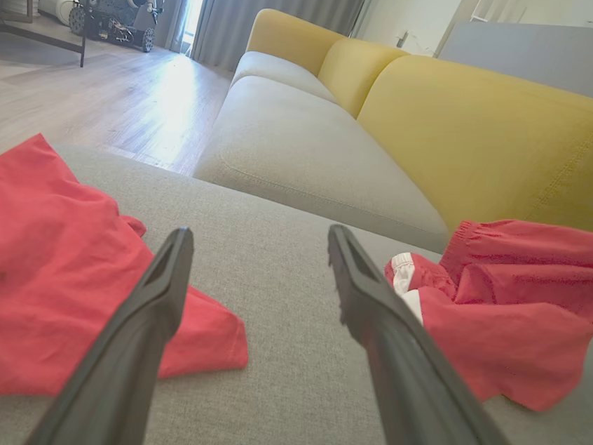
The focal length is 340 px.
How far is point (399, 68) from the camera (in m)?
1.40
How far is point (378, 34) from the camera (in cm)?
262.5
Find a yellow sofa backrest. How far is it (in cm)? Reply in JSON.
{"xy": [514, 149], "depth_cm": 69.6}
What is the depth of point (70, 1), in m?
2.77
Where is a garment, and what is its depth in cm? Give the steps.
Position in the image: (530, 282)
Edge pixels: (545, 224), (555, 402)
Apparent size = sqrt((555 - 545)^2 + (402 - 224)^2) = 178 px
Real size ≈ 15.9 cm
Depth = focal length * real size / apparent size = 340 * 15.9 / 178 = 30.4 cm
